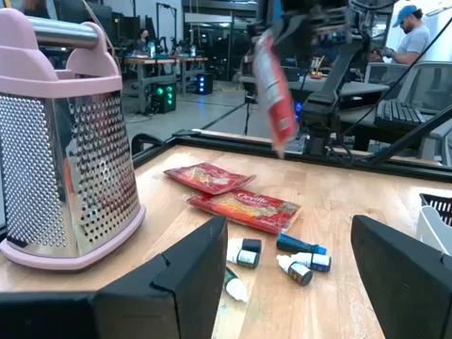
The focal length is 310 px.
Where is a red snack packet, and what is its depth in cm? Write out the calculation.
Pixel: (259, 211)
Edges: (196, 194), (293, 221)
Apparent size = √((293 - 196)² + (221 - 194)²) = 101 px
True size ≈ 16.5 cm
Distance = focal length × true size / apparent size = 310 × 16.5 / 101 = 50.6 cm
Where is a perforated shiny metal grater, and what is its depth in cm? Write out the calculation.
Pixel: (74, 211)
Edges: (56, 20), (75, 269)
Apparent size = √((75 - 56)² + (269 - 20)²) = 250 px
True size ≈ 25.5 cm
Distance = focal length × true size / apparent size = 310 × 25.5 / 250 = 31.6 cm
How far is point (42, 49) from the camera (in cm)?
29.7
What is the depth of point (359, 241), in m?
0.100
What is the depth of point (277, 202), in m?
0.510
